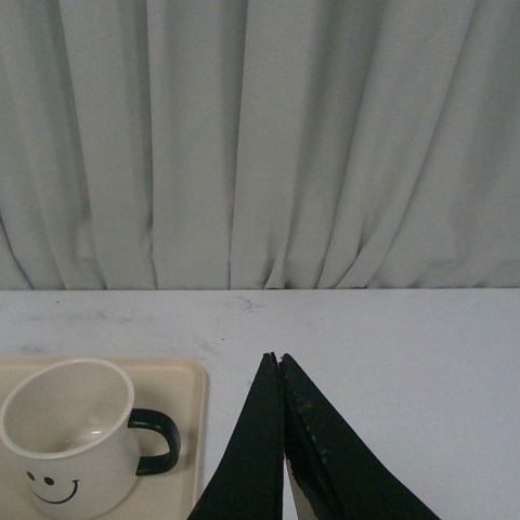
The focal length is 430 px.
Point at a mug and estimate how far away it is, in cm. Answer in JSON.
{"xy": [68, 419], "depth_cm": 37.9}
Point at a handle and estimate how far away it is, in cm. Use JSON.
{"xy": [148, 419], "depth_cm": 31.6}
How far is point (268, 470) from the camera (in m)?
0.064
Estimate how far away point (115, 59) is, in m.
0.415
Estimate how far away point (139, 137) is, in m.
0.464
